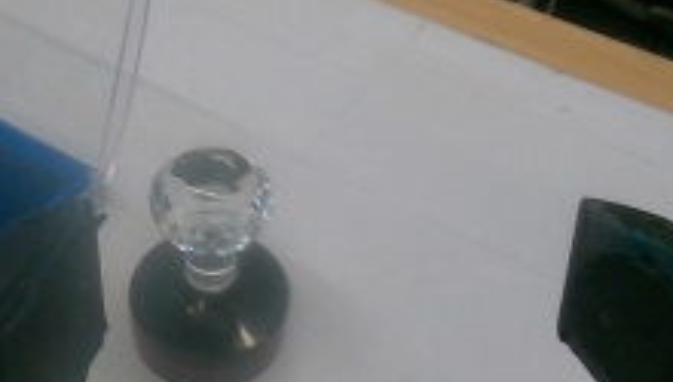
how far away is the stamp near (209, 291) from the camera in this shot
20.6 cm

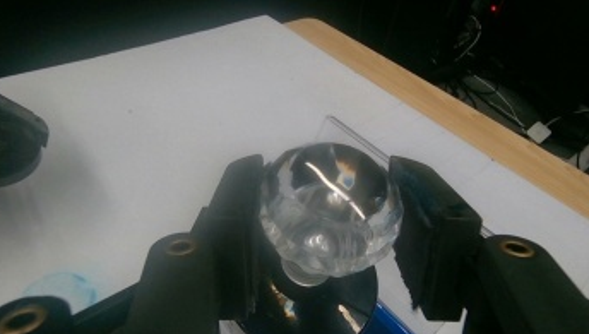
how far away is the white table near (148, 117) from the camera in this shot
38.2 cm

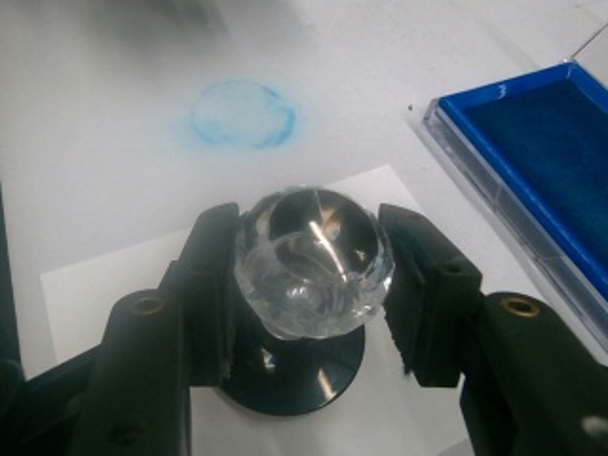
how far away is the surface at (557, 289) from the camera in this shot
16.5 cm

